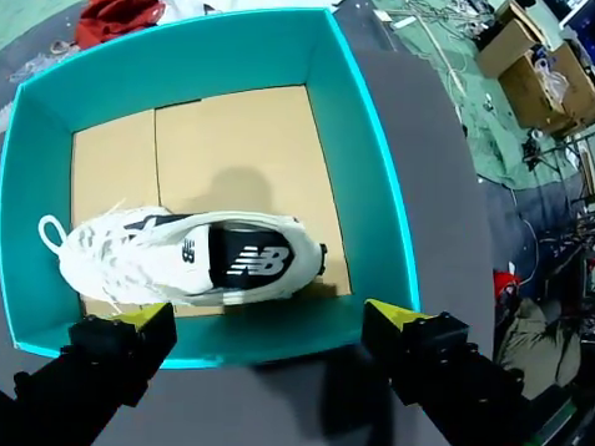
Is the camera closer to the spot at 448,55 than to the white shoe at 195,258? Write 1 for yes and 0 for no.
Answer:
0
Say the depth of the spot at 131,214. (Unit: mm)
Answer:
roughly 219 millimeters
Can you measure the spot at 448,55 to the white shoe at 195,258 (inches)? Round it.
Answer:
roughly 83 inches
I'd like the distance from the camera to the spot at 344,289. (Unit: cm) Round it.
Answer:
roughly 31 centimeters
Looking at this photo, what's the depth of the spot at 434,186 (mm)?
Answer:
roughly 354 millimeters
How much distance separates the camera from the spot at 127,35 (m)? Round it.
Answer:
roughly 0.17 meters
